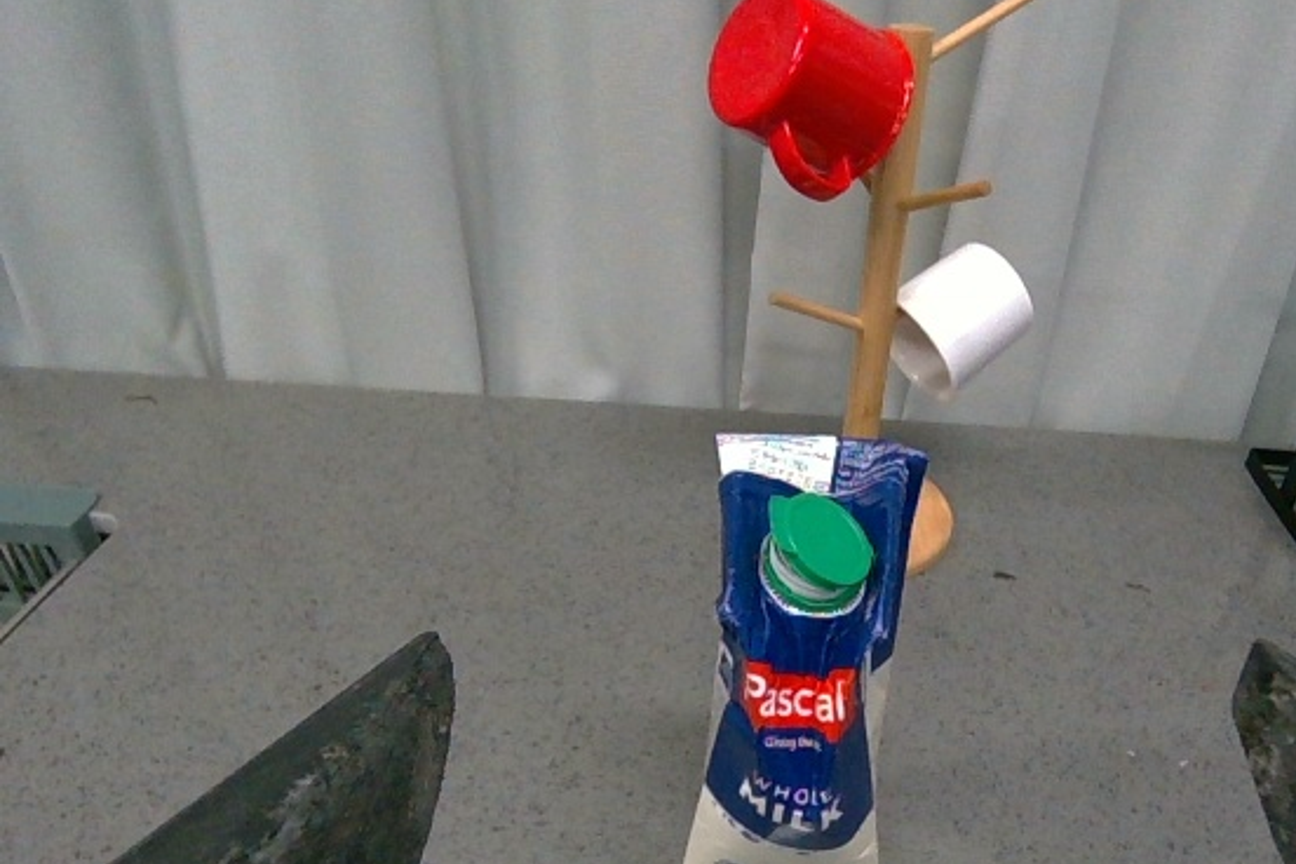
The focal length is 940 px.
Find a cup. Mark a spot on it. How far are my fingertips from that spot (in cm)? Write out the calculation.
Where the fingertips would meet: pixel (833, 696), depth ≈ 10.2 cm
Cup: pixel (815, 83), depth ≈ 40.4 cm
Ahead = object depth - fingertip depth = 40.4 - 10.2 = 30.2 cm
Right of the fingertips ≈ 1.9 cm
Down from the fingertips ≈ -20.1 cm
Total distance = sqrt(ahead^2 + right^2 + down^2) = sqrt(30.2^2 + 1.9^2 + (-20.1)^2) = 36.3 cm
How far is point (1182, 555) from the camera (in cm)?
59.9
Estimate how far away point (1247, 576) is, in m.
0.584
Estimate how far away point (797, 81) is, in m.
0.399
